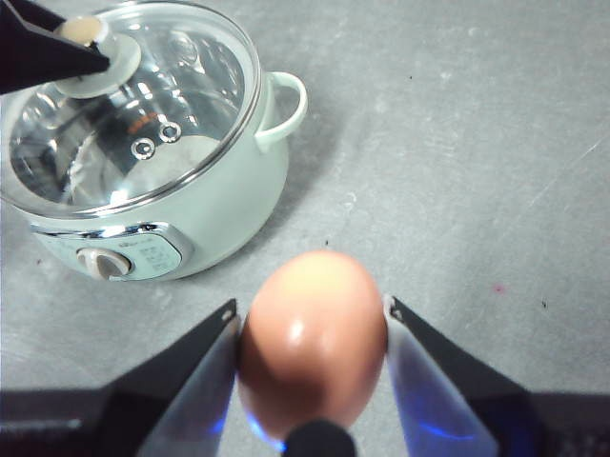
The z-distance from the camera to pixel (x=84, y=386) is 38.0 cm.
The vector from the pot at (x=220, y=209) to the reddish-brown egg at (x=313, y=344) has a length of 25.7 cm.
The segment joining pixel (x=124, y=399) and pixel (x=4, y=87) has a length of 29.4 cm.
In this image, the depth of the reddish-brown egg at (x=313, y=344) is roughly 10.5 cm.
